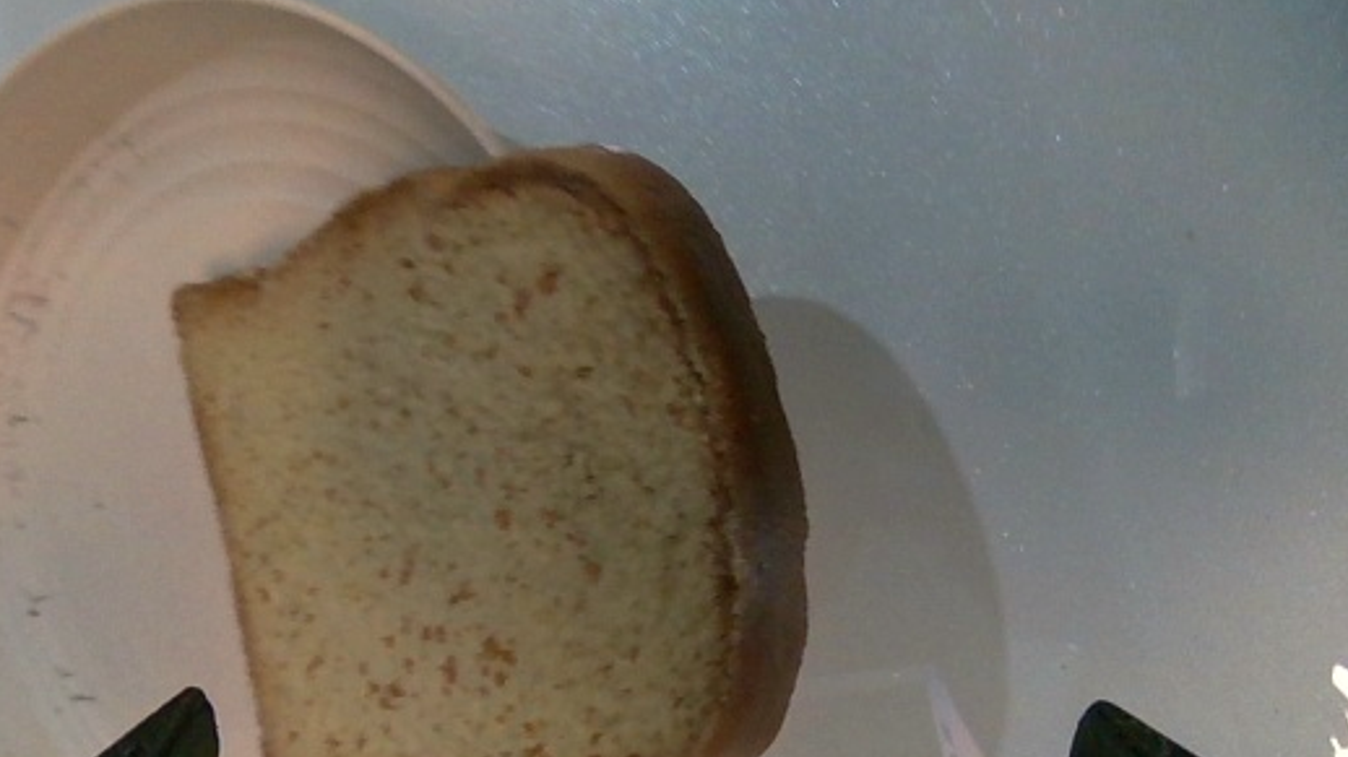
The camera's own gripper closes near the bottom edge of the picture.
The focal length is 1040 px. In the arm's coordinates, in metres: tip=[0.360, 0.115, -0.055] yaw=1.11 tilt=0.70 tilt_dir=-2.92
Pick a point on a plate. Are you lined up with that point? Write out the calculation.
Plate: at (173, 139)
Spot straight below the gripper: (772, 667)
Gap right in the image ≈ -0.158 m
Gap up in the image ≈ 0.106 m
Image right, in the arm's axes = (cos(yaw), sin(yaw)) = (cos(1.11), sin(1.11)) = (0.445, 0.896)
Image up, in the arm's axes = (-sin(yaw), cos(yaw)) = (-0.896, 0.445)
Move = gap right · image right + gap up · image up = -0.158 · (0.445, 0.896) + 0.106 · (-0.896, 0.445) = (-0.165, -0.094) m
Goal = tip + move = (0.360, 0.115) + (-0.165, -0.094) = (0.195, 0.021) m
Distance to move = √((-0.165)² + (-0.094)²) = 0.190 m
Lined up (within 0.02 m)? 0.190 ≥ 0.02, so no
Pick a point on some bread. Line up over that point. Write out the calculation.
Bread: at (500, 464)
Spot straight below the gripper: (772, 667)
Gap right in the image ≈ -0.046 m
Gap up in the image ≈ 0.028 m
Image right, in the arm's axes = (cos(yaw), sin(yaw)) = (cos(1.11), sin(1.11)) = (0.445, 0.896)
Image up, in the arm's axes = (-sin(yaw), cos(yaw)) = (-0.896, 0.445)
Move = gap right · image right + gap up · image up = -0.046 · (0.445, 0.896) + 0.028 · (-0.896, 0.445) = (-0.046, -0.029) m
Goal = tip + move = (0.360, 0.115) + (-0.046, -0.029) = (0.314, 0.086) m
Distance to move = √((-0.046)² + (-0.029)²) = 0.054 m
Lined up before the move (within 0.02 m)? 0.054 ≥ 0.02, so no
